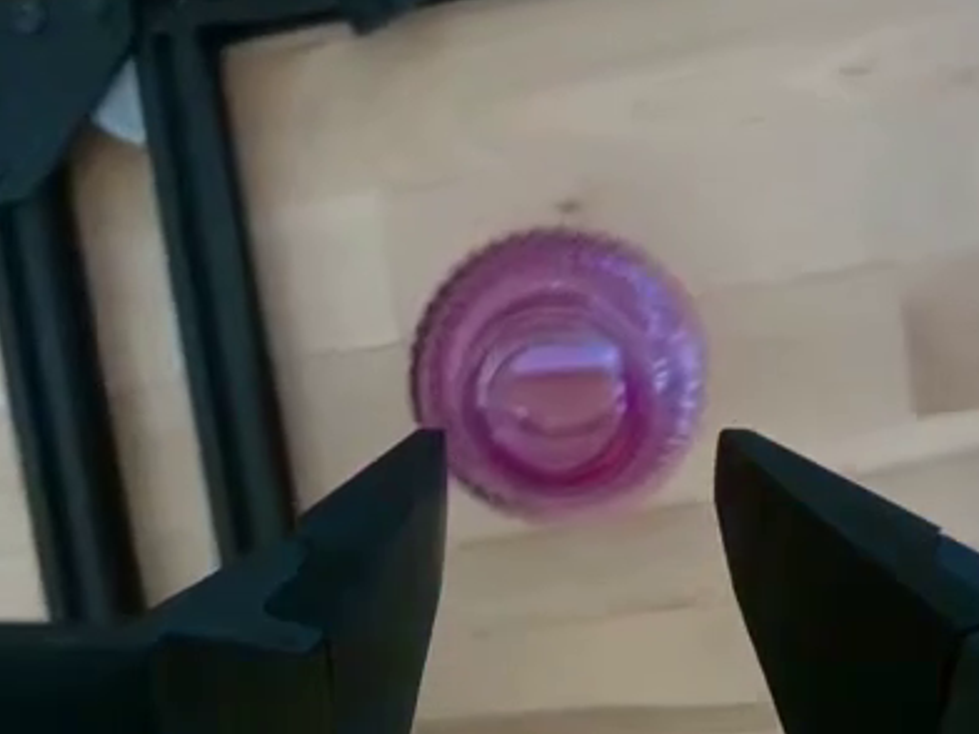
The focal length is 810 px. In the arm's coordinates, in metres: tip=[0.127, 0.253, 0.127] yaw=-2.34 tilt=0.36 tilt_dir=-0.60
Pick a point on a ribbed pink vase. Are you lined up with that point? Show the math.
Ribbed pink vase: pixel (560, 335)
Spot straight below the gripper: (575, 437)
Gap right in the image ≈ -0.002 m
Gap up in the image ≈ 0.016 m
Image right, in the arm's axes = (cos(yaw), sin(yaw)) = (cos(-2.34), sin(-2.34)) = (-0.696, -0.718)
Image up, in the arm's axes = (-sin(yaw), cos(yaw)) = (0.718, -0.696)
Move = gap right * image right + gap up * image up = -0.002 * (-0.696, -0.718) + 0.016 * (0.718, -0.696) = (0.013, -0.010) m
Target = tip + move = (0.127, 0.253) + (0.013, -0.010) = (0.140, 0.243) m
Length of the move = sqrt(0.013^2 + (-0.010)^2) = 0.016 m
Lined up (within 0.02 m)? 0.016 < 0.02, so yes
